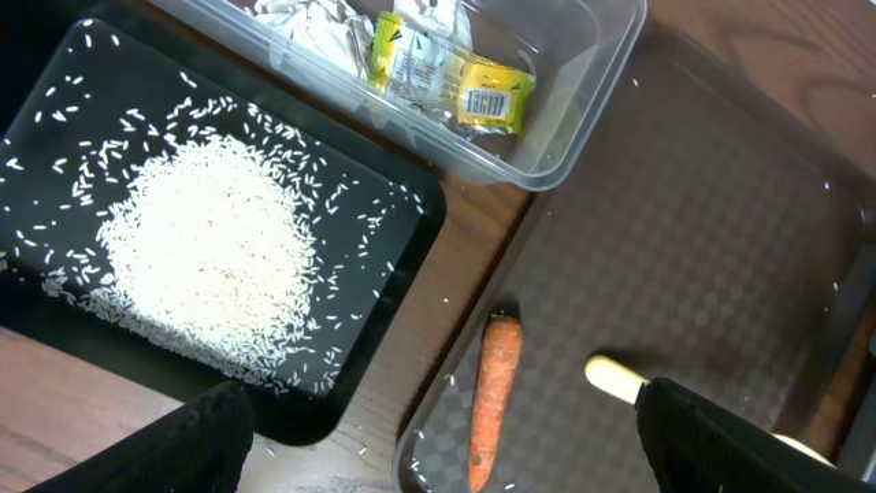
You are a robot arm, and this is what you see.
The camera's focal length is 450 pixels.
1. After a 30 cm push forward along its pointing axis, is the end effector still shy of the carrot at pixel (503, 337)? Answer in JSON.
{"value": false}
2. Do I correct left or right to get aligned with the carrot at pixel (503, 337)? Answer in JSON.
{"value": "right"}
